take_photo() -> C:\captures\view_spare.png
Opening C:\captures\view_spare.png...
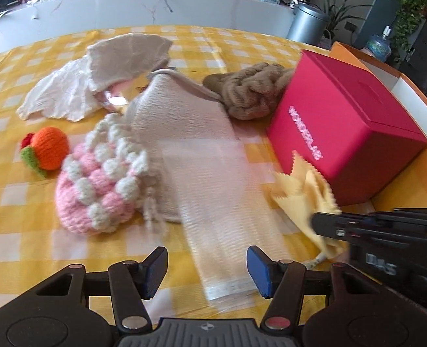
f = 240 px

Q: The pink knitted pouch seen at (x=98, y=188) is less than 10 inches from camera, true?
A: yes
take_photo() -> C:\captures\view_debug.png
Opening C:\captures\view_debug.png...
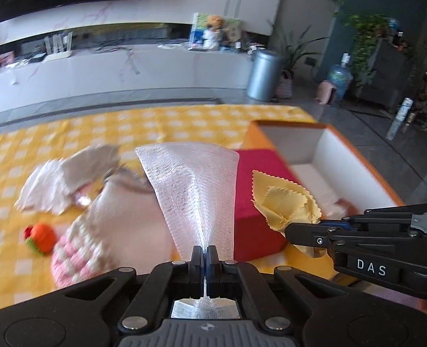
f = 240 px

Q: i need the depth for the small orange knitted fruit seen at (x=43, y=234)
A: 10.3 inches
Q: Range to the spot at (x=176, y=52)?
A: 61.6 inches
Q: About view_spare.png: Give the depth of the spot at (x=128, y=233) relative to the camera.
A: 7.0 inches
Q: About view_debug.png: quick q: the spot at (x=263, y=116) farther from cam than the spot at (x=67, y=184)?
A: yes
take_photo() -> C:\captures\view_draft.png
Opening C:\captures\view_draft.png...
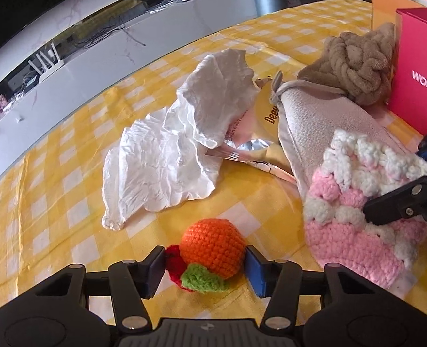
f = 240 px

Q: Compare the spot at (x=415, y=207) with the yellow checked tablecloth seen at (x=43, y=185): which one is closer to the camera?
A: the spot at (x=415, y=207)
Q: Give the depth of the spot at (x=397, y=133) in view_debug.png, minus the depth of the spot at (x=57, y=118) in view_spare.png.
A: 78.1 inches
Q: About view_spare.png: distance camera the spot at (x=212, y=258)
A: 6.9 inches
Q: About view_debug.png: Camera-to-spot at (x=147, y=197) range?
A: 14.0 inches
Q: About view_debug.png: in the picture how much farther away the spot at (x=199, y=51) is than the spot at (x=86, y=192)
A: 50.8 inches
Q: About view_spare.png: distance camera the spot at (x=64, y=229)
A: 6.6 inches
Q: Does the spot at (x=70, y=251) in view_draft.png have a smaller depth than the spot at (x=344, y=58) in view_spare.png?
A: yes
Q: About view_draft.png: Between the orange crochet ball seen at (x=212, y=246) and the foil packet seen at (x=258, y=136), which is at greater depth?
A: the foil packet
